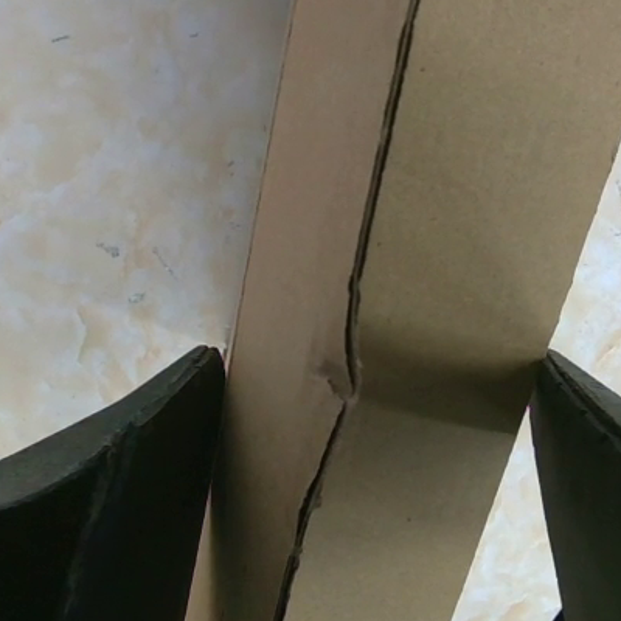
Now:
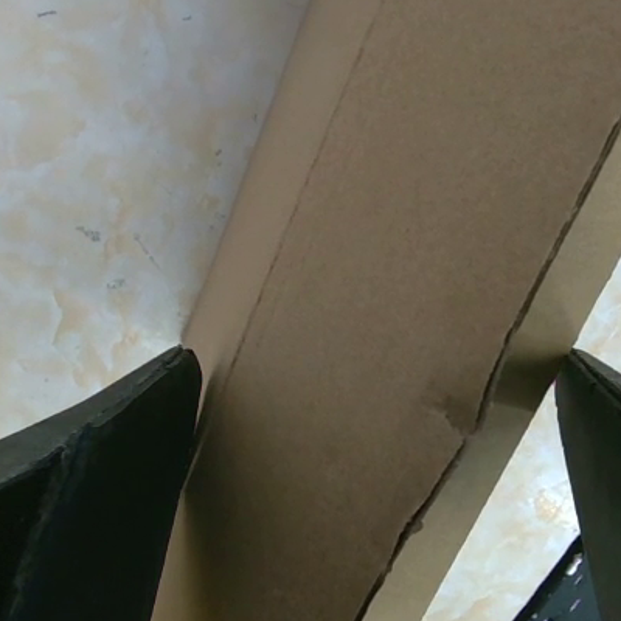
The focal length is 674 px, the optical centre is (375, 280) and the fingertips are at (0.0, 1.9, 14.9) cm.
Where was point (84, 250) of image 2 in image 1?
[105, 266]
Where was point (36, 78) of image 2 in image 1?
[52, 101]
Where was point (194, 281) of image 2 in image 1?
[213, 292]
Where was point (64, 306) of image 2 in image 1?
[87, 322]
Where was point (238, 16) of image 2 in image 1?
[243, 30]
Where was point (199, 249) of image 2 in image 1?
[216, 259]
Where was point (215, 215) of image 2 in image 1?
[230, 224]
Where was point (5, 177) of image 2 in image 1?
[26, 199]
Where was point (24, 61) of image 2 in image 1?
[40, 85]
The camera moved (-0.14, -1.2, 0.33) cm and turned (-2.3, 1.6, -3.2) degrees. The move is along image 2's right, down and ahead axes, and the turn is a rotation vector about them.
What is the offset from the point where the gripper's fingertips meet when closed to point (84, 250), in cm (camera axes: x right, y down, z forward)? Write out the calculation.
In image 1: (105, 266)
Lens distortion: small
Corrected for the turn = (105, 266) rotated by (2.3, -1.6, 3.2) degrees = (84, 223)
Shift in y = 223 - 250 = -27 px
Pixels from centre = 223 - 280 = -57 px
Depth = (focal length × move down - pixels from centre × move ahead) / shift = (674 × (-1.2) - (-57) × 0.33) / (-27) = (-808.8 - (-18.81)) / (-27) = -789.99 / (-27) = 29.3 cm
Right of the camera = (x - centre x) × depth / focal length = (84 - 375) × 29.3 / 674 = -12.7 cm
Down from the camera = (y - centre y) × depth / focal length = (250 - 280) × 29.3 / 674 = -1.3 cm
From the fingertips = (right, down, depth) - fingertips = (-12.7, -1.3, 29.3) - (0.0, 1.9, 14.9) = (-12.7, -3.2, 14.4) cm
Between the fingers? no
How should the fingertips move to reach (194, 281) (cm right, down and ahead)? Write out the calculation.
In image 1: (213, 292)
Lens distortion: small
Corrected for the turn = (213, 292) rotated by (2.3, -1.6, 3.2) degrees = (193, 255)
Shift in y = 255 - 281 = -26 px
Pixels from centre = 255 - 280 = -25 px
Depth = (focal length × move down - pixels from centre × move ahead) / shift = (674 × (-1.2) - (-25) × 0.33) / (-26) = (-808.8 - (-8.25)) / (-26) = -800.55 / (-26) = 30.8 cm
Right of the camera = (x - centre x) × depth / focal length = (194 - 375) × 30.8 / 674 = -8.3 cm
Down from the camera = (y - centre y) × depth / focal length = (281 - 280) × 30.8 / 674 = 0.0 cm
From the fingertips = (right, down, depth) - fingertips = (-8.3, 0.0, 30.8) - (0.0, 1.9, 14.9) = (-8.3, -1.9, 15.9) cm
Between the fingers? no
